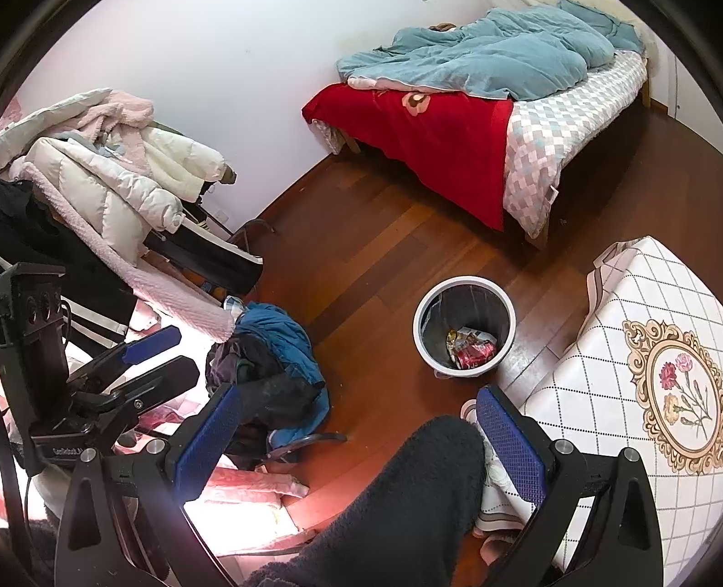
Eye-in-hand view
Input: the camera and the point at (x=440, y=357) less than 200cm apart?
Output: yep
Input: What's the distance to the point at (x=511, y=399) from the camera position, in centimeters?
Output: about 71.2cm
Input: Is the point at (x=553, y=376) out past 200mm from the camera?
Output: yep
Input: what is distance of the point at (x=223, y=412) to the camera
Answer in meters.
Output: about 0.089m
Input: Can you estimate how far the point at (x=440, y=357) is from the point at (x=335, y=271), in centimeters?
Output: about 69.5cm
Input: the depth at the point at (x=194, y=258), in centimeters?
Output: about 85.5cm
